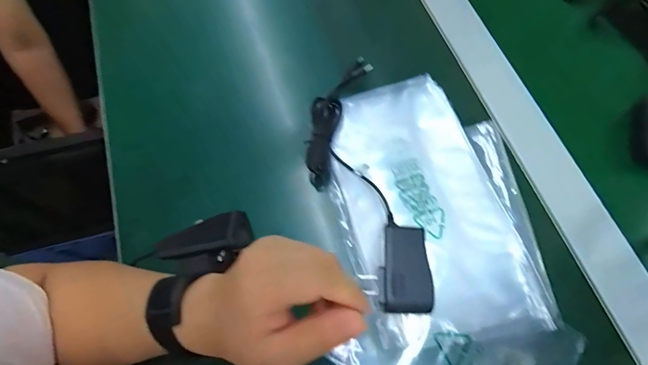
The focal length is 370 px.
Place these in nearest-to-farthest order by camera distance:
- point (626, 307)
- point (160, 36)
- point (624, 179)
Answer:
point (626, 307), point (624, 179), point (160, 36)

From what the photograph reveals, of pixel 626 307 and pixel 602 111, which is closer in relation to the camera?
pixel 626 307

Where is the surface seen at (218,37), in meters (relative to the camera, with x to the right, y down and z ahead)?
(-0.187, -0.257, 0.653)

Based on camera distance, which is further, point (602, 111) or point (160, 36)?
point (160, 36)

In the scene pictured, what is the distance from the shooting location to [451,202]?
352 millimetres

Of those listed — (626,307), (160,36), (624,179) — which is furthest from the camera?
(160,36)

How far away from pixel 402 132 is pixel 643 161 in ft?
0.81

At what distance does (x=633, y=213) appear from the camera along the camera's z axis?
353 millimetres

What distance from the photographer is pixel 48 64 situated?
2.300 ft

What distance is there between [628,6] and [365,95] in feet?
1.09

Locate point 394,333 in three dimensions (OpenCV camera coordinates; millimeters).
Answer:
(61, 130, 317)

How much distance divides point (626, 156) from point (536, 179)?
0.348 ft

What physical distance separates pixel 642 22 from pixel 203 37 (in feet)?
2.06

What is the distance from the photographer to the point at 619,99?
0.40 metres

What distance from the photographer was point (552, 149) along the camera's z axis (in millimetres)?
376

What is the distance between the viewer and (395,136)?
0.39 m

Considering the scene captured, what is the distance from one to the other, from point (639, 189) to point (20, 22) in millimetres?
921

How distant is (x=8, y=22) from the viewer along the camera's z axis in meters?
0.61

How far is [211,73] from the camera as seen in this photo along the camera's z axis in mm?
699

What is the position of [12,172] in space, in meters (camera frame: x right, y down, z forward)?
(-0.459, -0.015, 0.540)

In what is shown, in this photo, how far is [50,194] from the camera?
583mm

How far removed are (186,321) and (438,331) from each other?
20.6cm

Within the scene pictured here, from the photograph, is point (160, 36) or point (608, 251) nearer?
point (608, 251)
